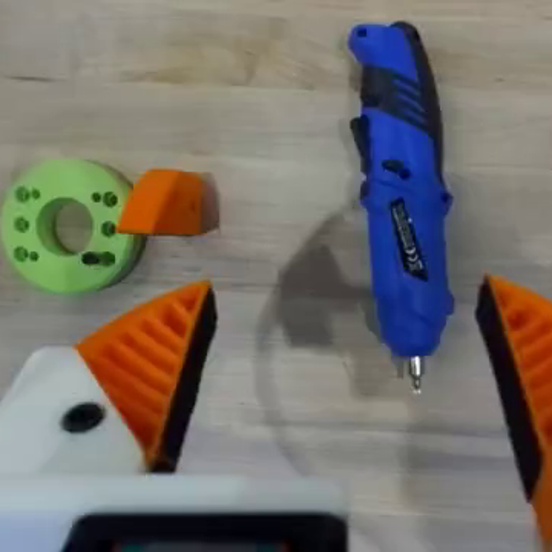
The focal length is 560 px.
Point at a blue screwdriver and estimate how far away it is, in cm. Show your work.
Pixel: (407, 200)
Edges: (366, 211), (452, 201)
Apparent span = sqrt((452 - 366)**2 + (211 - 201)**2) = 87 px
True span ~ 5.3 cm
Distance from the camera = focal length * true span / apparent span = 560 * 5.3 / 87 = 34.1 cm
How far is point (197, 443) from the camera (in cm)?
38.7
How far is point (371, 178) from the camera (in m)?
0.34
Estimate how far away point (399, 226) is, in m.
0.33
